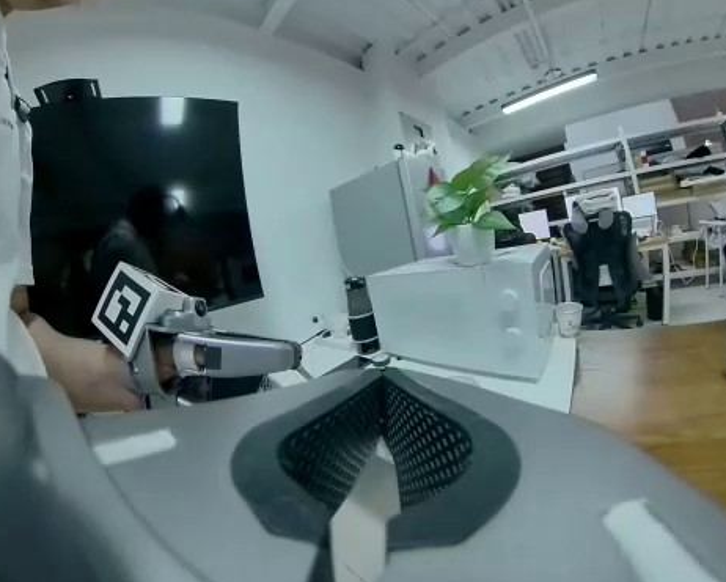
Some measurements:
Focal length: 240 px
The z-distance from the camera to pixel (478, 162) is 32.6 centimeters.
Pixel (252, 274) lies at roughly 74.3 centimeters from the camera.
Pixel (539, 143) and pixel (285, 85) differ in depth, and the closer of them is pixel (285, 85).
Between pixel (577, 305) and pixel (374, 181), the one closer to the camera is pixel (577, 305).
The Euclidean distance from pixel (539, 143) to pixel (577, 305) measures 430.4 centimeters.
